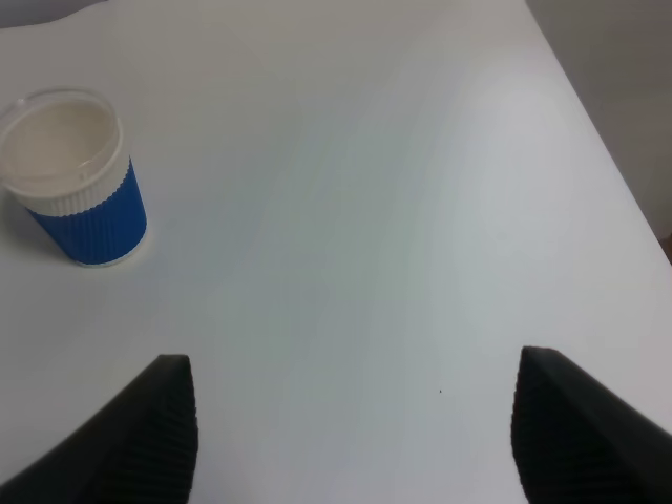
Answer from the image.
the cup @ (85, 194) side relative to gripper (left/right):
Left
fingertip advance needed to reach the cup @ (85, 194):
0.27 metres
